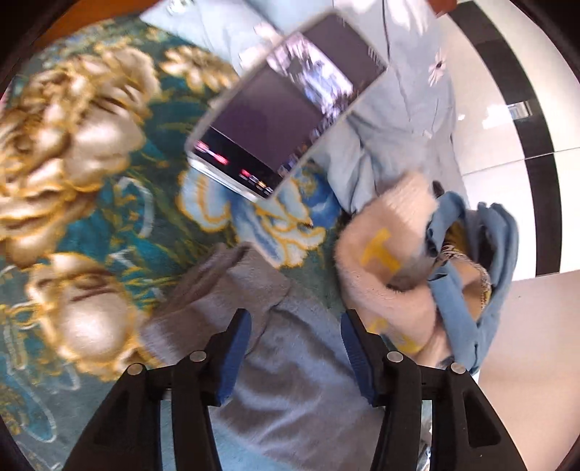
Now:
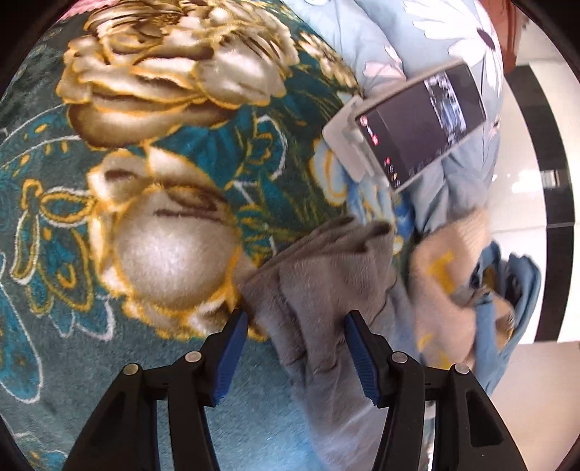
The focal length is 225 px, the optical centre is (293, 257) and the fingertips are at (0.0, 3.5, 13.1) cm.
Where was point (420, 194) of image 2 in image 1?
[332, 175]
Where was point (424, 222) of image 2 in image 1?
[349, 202]
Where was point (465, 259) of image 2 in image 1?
[405, 232]
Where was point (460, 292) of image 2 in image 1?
[413, 266]
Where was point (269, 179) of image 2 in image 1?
[140, 239]
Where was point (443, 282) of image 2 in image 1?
[385, 262]
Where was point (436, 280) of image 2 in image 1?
[365, 267]
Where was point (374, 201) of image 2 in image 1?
[270, 203]
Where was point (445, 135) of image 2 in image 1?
[320, 111]
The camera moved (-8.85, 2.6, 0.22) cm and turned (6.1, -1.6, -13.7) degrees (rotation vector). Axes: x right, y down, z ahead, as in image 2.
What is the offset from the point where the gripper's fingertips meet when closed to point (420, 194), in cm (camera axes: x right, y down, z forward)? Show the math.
Match in image 1: (332, 175)
Lens distortion: too large to triangulate
Estimated depth: about 24.2 cm
Right of the camera: about 16.0 cm
Down from the camera: about -7.9 cm
From the fingertips = (right, down, depth) - fingertips = (16.0, -7.9, 24.2) - (0.0, 3.5, 13.1) = (16.0, -11.4, 11.1) cm
Between the fingers? no
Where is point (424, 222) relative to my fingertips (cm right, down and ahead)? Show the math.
Match in image 1: (349, 202)
Lens distortion: too large to triangulate
Estimated depth: about 25.6 cm
Right of the camera: about 17.2 cm
Down from the camera: about -4.6 cm
From the fingertips = (right, down, depth) - fingertips = (17.2, -4.6, 25.6) - (0.0, 3.5, 13.1) = (17.2, -8.1, 12.5) cm
Between the fingers? no
